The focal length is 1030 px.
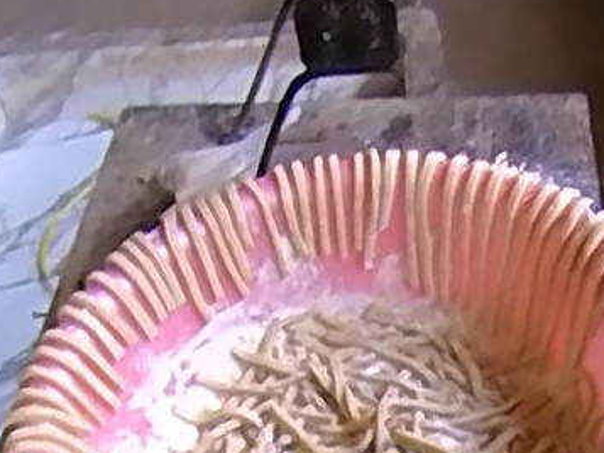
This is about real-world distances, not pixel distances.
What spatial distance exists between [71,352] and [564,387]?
0.342 m

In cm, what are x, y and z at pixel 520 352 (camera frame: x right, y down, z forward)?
(16.1, 9.3, 75.1)

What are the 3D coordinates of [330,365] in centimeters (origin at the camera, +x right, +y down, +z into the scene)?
(2.2, 10.5, 77.3)

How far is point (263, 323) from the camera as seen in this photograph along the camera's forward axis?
80.1 centimetres

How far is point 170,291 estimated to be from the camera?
756mm

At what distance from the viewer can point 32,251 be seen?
2.257 metres

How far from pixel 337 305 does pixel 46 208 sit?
165.2 centimetres

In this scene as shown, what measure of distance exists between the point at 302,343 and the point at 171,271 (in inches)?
4.63

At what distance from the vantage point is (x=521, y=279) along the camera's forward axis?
0.746 meters

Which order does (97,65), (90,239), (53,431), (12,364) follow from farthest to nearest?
(97,65) → (12,364) → (90,239) → (53,431)

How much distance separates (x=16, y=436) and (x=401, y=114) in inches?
20.52

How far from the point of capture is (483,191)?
0.748 metres

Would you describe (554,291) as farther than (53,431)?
Yes

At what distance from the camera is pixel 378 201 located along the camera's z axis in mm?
783

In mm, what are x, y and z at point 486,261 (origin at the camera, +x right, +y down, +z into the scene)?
(138, 26, 762)

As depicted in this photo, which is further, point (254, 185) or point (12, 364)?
point (12, 364)

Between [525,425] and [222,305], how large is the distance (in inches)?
9.49

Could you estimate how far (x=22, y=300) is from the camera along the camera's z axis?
7.278ft

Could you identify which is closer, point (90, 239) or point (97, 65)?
point (90, 239)

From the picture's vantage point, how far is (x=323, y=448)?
0.722m

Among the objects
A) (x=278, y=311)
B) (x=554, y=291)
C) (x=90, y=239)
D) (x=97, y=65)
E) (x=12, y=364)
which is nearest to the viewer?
(x=554, y=291)

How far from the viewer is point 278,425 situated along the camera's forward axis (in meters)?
0.741

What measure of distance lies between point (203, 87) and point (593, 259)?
176.5cm
